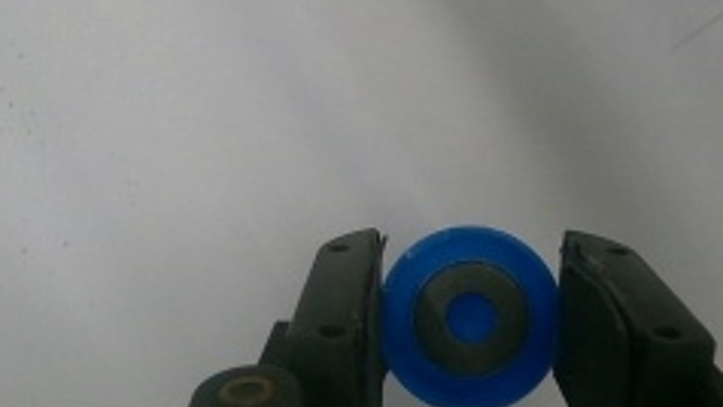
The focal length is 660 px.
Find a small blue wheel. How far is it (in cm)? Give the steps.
Pixel: (469, 290)
Opposite edges: (384, 320), (554, 320)
Size in the image = 554 − 384 = 170 px
True size ≈ 2.3 cm
Depth = focal length × true size ÷ size in the image = 660 × 2.3 ÷ 170 = 8.9 cm
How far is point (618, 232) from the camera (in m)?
0.148
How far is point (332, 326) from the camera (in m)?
0.076
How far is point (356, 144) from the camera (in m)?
0.144
